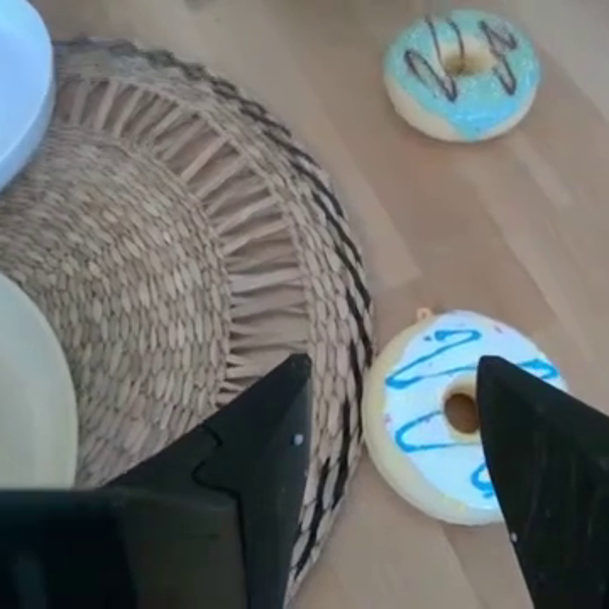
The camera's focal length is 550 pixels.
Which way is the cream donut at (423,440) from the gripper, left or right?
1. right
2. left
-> 1
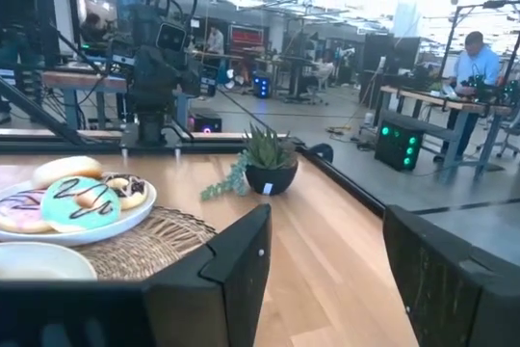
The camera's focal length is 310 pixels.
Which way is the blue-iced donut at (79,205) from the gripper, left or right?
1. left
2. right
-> 1
